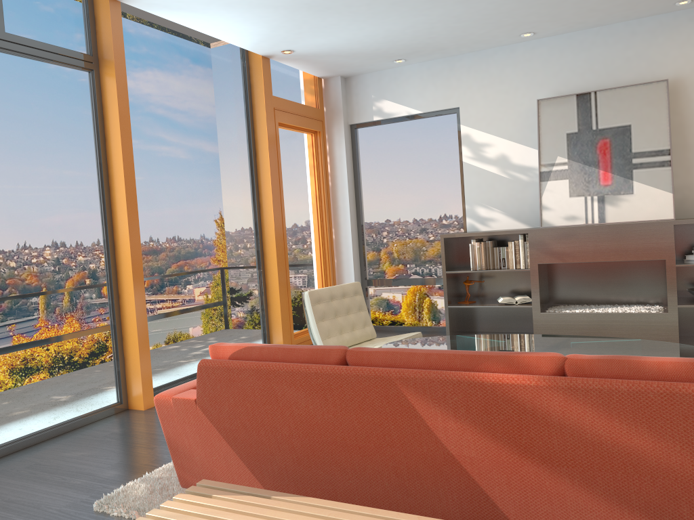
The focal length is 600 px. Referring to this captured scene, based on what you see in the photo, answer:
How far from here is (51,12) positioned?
14.1 feet

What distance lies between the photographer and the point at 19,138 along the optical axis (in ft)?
13.2

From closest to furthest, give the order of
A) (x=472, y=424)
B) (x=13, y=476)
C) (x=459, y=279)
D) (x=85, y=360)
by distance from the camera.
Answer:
(x=472, y=424) → (x=13, y=476) → (x=85, y=360) → (x=459, y=279)

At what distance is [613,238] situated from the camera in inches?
217

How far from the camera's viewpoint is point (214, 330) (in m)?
5.70

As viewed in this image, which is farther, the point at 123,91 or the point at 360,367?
the point at 123,91

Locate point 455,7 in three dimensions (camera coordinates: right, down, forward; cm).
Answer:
(95, -215, 522)

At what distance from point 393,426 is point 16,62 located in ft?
11.9

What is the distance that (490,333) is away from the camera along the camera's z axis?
6577 mm

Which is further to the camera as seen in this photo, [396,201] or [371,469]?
[396,201]

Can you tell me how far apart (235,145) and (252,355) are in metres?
4.07

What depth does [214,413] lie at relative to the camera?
2.45m

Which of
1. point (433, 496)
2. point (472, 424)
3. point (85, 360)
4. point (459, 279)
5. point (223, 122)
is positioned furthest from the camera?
point (459, 279)

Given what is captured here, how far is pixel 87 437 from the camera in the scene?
4089 mm

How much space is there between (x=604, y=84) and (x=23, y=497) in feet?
19.7

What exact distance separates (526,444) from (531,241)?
13.9ft

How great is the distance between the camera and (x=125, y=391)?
4.69 metres

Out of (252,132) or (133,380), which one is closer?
(133,380)

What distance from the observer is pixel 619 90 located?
5892 mm

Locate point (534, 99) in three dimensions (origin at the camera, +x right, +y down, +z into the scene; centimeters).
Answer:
(200, -166, 640)

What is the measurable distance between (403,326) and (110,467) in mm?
4380

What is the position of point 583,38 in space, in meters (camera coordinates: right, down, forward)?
(2.41, -2.21, 6.14)

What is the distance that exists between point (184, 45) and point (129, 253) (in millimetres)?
2121
